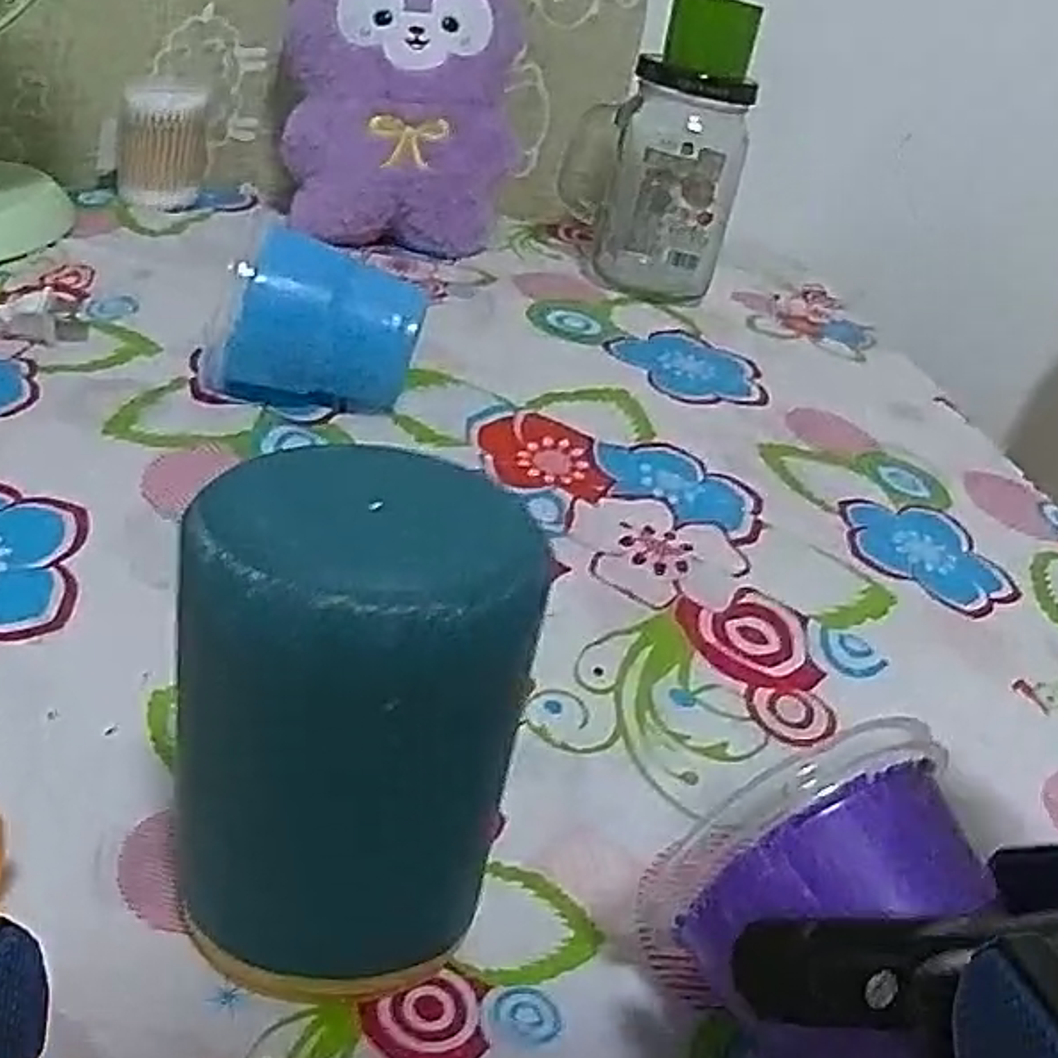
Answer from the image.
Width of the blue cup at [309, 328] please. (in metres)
0.077 m
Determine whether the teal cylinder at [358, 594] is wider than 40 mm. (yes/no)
Yes
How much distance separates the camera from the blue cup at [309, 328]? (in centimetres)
40.7 cm
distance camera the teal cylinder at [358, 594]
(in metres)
0.165 m
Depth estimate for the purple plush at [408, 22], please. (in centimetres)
56.0 cm
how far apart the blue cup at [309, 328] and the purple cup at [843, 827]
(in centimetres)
29.2 cm
